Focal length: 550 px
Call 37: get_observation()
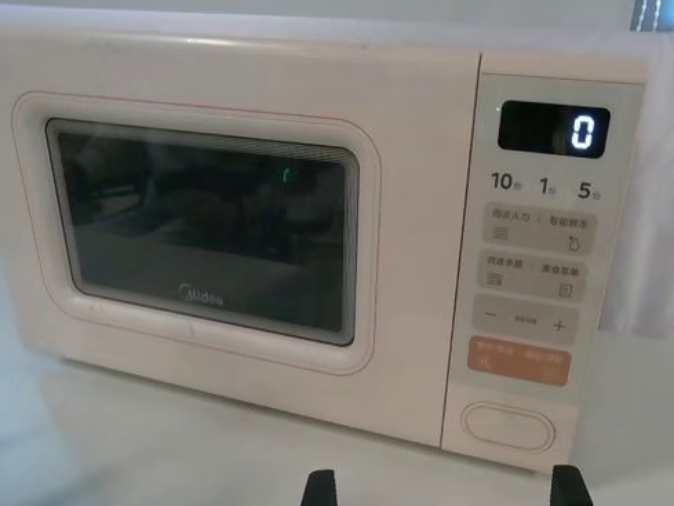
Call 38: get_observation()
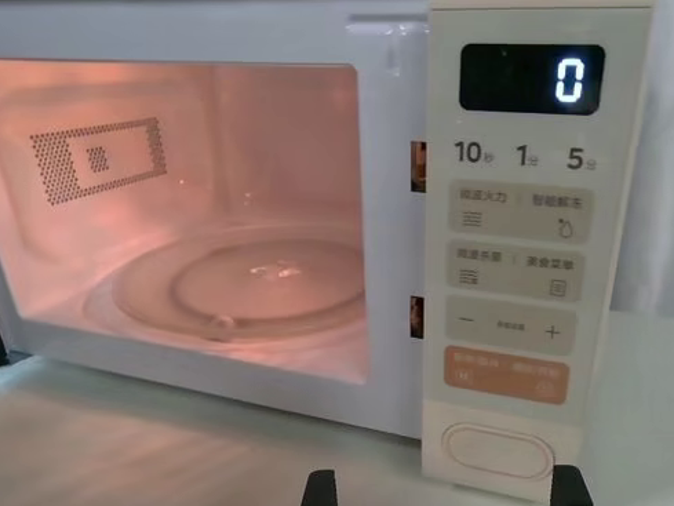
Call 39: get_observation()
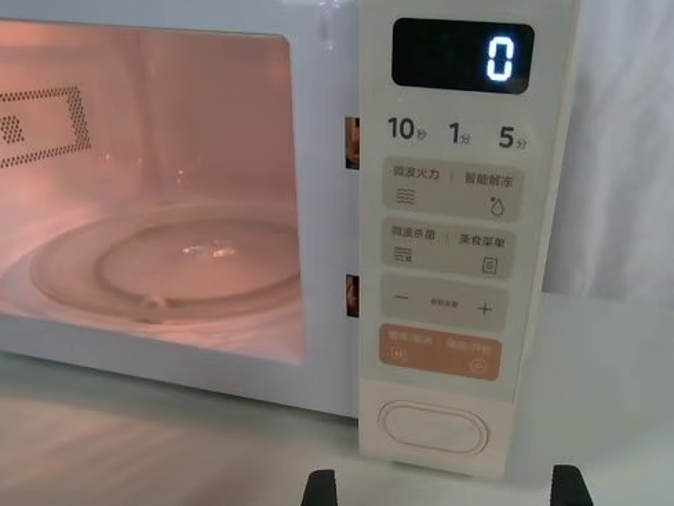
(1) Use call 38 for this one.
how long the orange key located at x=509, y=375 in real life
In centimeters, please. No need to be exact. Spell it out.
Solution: six centimetres
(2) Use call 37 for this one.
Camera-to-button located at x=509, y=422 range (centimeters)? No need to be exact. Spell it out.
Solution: thirty-three centimetres
